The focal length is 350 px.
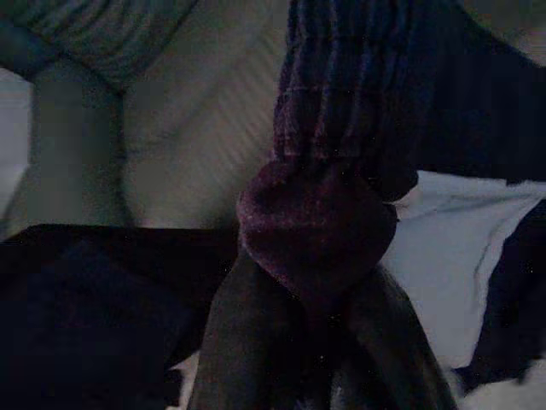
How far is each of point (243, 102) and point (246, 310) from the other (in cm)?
50.9

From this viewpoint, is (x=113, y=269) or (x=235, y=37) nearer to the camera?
(x=113, y=269)

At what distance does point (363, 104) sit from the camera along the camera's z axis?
2.63 inches

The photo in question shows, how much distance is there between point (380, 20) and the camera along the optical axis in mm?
67

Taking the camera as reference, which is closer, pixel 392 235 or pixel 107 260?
pixel 392 235

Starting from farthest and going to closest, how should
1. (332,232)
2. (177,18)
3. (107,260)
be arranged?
1. (177,18)
2. (107,260)
3. (332,232)

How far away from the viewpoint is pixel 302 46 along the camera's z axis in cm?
6.8

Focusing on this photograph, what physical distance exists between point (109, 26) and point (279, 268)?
0.870 m

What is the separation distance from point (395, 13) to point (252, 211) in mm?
49

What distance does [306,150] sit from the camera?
2.60 inches

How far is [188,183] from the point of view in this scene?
1.891 ft

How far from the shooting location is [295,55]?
69mm

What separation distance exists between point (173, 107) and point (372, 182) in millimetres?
672

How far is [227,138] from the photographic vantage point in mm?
543

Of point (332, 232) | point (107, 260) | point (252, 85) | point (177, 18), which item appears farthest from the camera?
point (177, 18)

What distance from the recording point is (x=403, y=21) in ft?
0.225

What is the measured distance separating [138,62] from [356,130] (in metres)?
0.867

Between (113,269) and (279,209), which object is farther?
(113,269)

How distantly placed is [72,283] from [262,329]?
37.8 cm

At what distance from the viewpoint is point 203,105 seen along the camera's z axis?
614mm

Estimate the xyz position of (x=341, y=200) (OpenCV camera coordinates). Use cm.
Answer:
(1.2, -0.1, 6.3)

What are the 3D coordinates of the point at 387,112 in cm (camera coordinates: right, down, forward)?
(2.2, -1.8, 6.9)

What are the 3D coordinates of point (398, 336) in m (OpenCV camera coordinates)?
(0.021, 0.023, 0.058)
